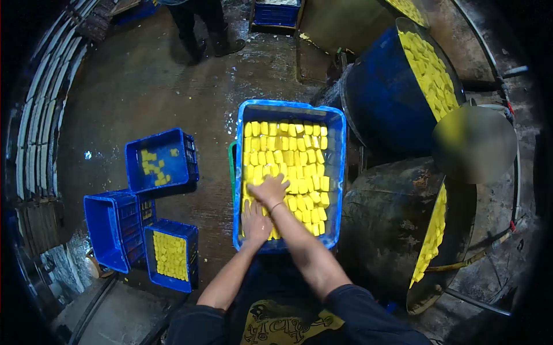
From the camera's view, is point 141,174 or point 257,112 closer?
point 257,112

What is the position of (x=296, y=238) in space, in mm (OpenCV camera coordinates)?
(45, 138, 363)

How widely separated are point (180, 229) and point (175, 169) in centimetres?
44.2

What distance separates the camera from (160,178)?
1.11 metres

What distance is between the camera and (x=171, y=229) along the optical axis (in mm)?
1070

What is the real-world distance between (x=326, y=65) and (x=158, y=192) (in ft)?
5.53

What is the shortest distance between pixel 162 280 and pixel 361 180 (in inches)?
59.37

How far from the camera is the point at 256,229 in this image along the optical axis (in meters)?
0.50

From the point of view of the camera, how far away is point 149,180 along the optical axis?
1083mm

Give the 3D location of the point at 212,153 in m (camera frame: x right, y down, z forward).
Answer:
(-0.471, -0.153, 1.264)

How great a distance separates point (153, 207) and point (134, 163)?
15.03 inches

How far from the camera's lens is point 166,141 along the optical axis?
3.596ft

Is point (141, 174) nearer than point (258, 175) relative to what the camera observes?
No

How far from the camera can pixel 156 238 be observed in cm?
106.7

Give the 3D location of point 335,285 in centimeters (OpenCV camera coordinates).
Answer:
(11.0, 20.5, 26.8)

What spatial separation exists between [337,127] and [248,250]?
1.637 ft

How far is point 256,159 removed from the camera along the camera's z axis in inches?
24.83

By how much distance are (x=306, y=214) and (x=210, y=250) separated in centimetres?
100.3

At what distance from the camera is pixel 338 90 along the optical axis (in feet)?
2.56

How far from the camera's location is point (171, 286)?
0.96m
